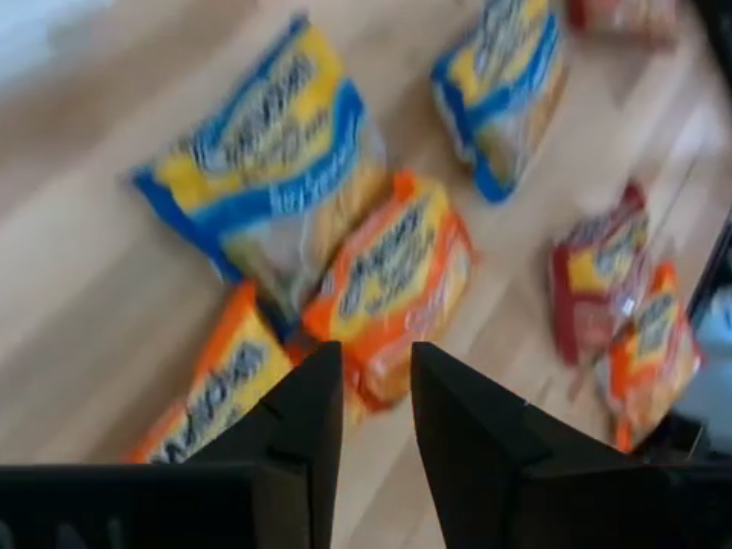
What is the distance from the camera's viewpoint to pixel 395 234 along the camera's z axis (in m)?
0.274

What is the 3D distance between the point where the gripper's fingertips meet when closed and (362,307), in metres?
0.156

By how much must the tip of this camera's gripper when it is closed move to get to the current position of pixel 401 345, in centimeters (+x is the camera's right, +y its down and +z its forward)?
(1.8, 2.0, 17.6)

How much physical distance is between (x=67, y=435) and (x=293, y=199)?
0.507 ft

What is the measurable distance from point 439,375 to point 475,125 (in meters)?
0.279

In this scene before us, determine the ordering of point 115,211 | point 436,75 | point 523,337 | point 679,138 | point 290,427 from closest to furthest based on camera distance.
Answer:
point 290,427 < point 115,211 < point 436,75 < point 523,337 < point 679,138

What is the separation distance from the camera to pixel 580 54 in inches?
18.34

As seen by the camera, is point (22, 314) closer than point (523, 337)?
Yes

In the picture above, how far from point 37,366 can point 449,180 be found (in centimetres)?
28.2

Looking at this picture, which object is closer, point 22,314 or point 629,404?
point 22,314

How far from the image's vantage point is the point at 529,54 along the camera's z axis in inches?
13.75

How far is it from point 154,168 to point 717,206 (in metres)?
0.661

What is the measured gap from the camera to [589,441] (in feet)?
0.215

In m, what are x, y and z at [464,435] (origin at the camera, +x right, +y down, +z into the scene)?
(0.014, 0.023, 0.073)

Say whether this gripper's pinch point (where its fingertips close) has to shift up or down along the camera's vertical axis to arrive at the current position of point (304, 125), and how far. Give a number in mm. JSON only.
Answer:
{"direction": "up", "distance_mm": 96}

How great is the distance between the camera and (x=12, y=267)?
8.15 inches

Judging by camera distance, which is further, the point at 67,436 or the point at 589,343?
the point at 589,343

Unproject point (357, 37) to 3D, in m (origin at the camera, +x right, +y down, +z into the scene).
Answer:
(-0.006, -0.154, 0.321)

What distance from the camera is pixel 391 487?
1.073ft

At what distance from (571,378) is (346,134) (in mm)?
310

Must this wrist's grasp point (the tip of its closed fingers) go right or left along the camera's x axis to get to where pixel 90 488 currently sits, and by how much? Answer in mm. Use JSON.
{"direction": "left", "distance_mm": 22}

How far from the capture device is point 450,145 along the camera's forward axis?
36.8cm

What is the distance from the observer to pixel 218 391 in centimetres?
22.0

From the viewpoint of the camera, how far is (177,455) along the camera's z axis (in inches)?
8.08

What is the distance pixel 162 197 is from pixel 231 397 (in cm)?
9.8

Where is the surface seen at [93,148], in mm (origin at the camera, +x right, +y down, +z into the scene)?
(-131, -61, 228)

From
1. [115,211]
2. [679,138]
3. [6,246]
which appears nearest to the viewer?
[6,246]
